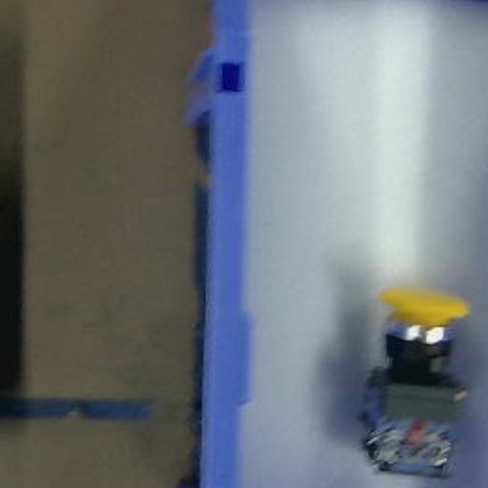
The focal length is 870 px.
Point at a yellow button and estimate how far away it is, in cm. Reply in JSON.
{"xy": [425, 309], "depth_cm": 36.7}
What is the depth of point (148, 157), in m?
0.418
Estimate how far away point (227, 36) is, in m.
0.284
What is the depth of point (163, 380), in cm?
42.1
